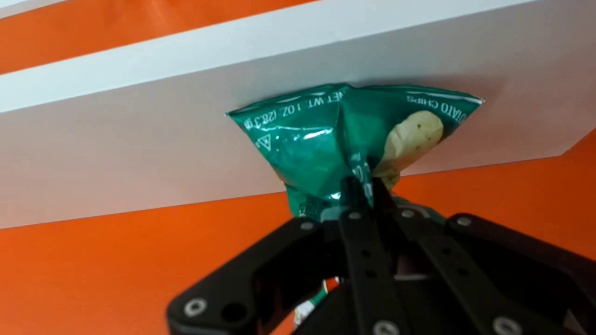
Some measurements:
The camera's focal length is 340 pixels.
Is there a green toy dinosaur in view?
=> No.
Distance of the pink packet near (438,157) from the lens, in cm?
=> I don't see the pink packet anywhere in the frame.
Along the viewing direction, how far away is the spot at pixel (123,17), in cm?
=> 53.9 centimeters from the camera.
